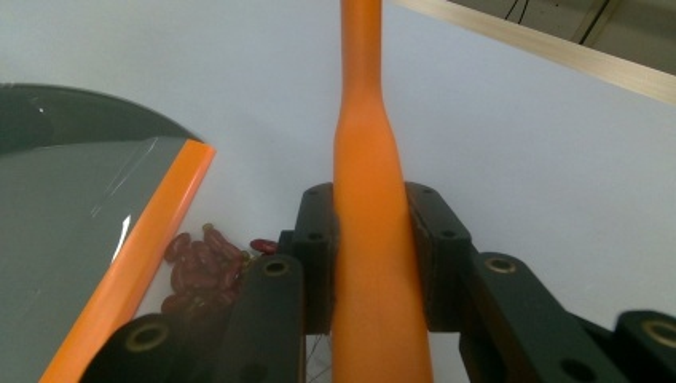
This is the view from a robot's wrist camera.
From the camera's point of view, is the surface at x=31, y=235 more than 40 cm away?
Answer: nope
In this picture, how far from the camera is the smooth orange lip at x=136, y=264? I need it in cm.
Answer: approx. 15.8 cm
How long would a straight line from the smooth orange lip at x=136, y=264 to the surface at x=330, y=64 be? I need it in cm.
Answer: approx. 19.7 cm
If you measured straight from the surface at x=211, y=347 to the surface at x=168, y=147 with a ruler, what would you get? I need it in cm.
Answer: approx. 17.6 cm
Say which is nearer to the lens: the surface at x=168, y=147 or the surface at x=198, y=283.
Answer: the surface at x=198, y=283
